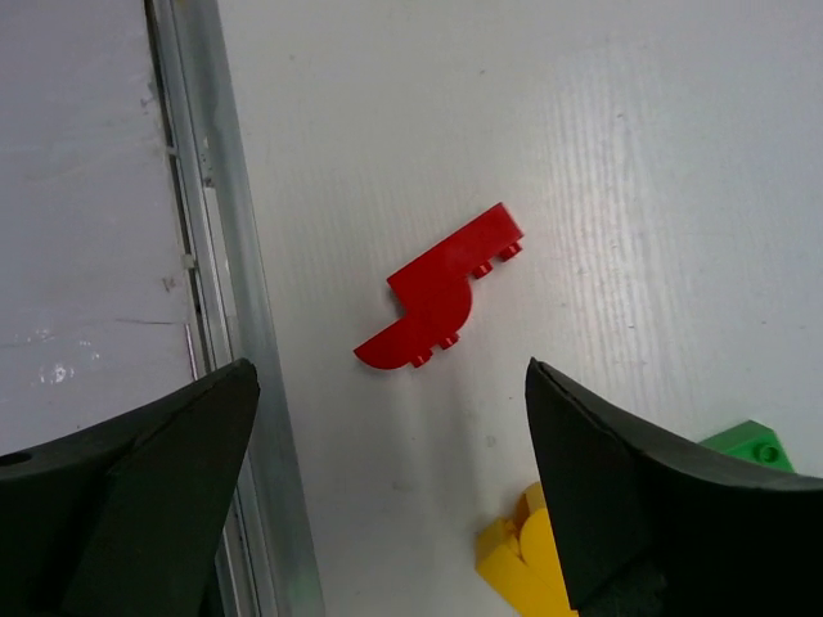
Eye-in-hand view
Q: How far are you from the green lego at column 752, row 442? Measure from the fingertips.
A: 187 mm
Q: Is the yellow lego at column 516, row 549 positioned to the left or right of the gripper in this frame?
A: right
